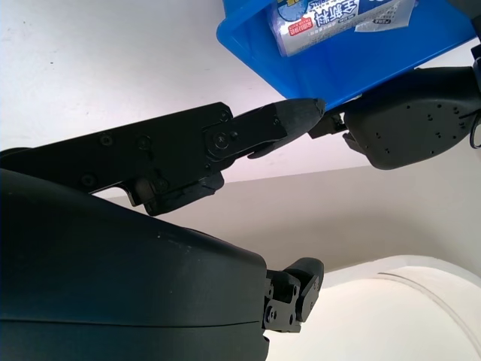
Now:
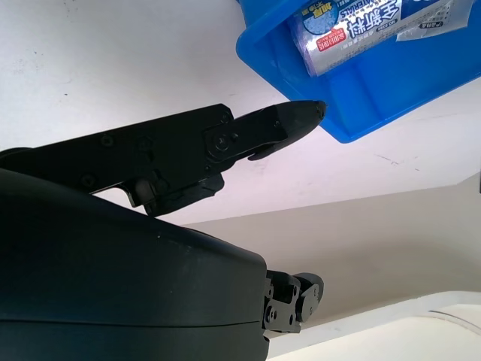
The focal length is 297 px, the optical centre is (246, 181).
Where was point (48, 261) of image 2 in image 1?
on the gripper
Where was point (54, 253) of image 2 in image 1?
on the gripper
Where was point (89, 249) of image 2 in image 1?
on the gripper
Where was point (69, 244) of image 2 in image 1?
on the gripper
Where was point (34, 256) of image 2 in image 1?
on the gripper
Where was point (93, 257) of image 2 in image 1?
on the gripper
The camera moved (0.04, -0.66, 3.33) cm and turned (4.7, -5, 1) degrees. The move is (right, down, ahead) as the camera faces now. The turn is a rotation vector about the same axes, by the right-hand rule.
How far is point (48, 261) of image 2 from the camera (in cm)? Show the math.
Match in image 1: it moves with the camera, so can't triangulate
Depth ≈ 4.8 cm
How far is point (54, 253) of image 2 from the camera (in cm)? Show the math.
Match in image 1: it moves with the camera, so can't triangulate
Depth ≈ 4.9 cm
